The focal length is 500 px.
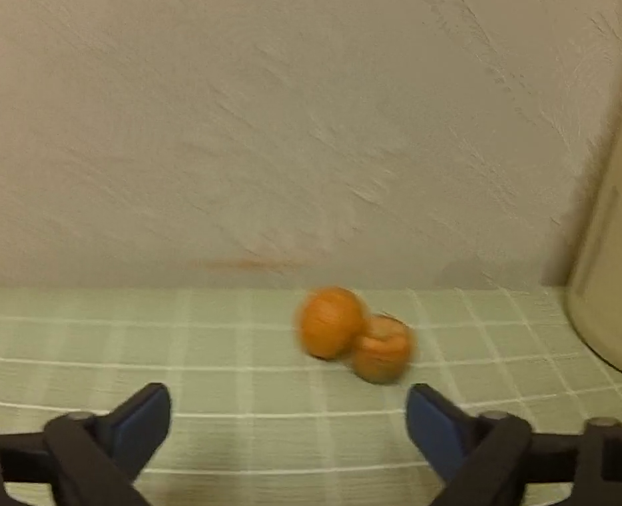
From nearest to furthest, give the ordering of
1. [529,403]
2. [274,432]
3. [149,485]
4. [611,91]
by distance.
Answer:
[149,485] → [274,432] → [529,403] → [611,91]

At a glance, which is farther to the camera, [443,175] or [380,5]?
[443,175]

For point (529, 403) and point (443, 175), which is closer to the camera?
point (529, 403)

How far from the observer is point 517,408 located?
244 millimetres

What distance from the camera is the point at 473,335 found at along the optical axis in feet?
0.976

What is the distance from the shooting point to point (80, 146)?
11.16 inches

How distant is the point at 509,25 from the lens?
277 millimetres

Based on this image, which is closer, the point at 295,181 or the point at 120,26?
the point at 120,26

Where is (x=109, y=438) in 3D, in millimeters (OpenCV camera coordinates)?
(-45, 41, 99)

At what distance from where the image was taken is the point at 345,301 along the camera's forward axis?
10.24 inches

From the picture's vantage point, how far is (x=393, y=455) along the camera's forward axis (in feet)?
0.704

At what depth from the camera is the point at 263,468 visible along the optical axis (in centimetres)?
20.3

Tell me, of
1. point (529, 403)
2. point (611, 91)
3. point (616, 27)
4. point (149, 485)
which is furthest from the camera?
point (611, 91)

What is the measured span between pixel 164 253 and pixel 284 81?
0.455 ft

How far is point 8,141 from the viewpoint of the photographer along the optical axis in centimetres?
27.3

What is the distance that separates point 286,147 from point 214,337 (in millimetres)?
123

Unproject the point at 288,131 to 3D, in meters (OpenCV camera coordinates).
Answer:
(-0.013, -0.075, 0.298)

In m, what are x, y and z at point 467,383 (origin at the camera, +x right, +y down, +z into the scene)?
(0.087, 0.072, 0.261)

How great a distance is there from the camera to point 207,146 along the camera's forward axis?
0.296m

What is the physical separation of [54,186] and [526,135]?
0.320m

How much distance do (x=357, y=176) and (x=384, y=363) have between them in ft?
0.416

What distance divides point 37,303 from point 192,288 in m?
0.109

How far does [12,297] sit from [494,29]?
35.9 centimetres
